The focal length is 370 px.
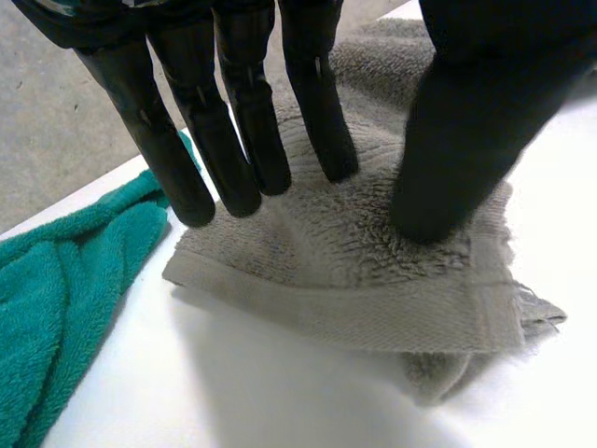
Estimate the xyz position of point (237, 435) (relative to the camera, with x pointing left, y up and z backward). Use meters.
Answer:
(0.023, -0.077, -0.134)

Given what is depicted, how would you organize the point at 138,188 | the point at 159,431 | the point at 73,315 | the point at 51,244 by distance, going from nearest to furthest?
1. the point at 159,431
2. the point at 73,315
3. the point at 51,244
4. the point at 138,188

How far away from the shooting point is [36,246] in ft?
0.80

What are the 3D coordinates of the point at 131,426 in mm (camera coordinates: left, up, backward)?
(72, -86, -156)

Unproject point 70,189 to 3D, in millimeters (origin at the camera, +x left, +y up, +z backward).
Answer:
(347, 57, -551)

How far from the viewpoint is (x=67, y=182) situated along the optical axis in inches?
21.55

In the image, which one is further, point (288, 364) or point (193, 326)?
point (193, 326)

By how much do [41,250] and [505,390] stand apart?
0.888 feet

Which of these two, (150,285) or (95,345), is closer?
(95,345)

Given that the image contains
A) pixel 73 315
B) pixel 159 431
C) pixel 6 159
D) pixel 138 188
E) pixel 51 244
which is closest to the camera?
pixel 159 431

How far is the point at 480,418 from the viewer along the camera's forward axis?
113 millimetres

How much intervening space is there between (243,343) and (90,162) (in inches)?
20.01

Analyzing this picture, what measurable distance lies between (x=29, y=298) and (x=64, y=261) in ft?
0.14

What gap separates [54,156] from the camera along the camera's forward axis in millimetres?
528

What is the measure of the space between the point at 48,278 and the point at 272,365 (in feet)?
0.52

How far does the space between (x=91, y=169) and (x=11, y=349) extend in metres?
0.44

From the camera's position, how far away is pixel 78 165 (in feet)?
1.80

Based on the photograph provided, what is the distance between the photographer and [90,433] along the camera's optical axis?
0.16 metres

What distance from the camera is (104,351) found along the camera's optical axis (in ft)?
0.66

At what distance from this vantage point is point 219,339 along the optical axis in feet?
0.58

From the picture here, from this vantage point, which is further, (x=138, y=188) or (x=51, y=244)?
(x=138, y=188)

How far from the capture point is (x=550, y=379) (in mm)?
117

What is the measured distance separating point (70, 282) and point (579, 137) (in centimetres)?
31.1
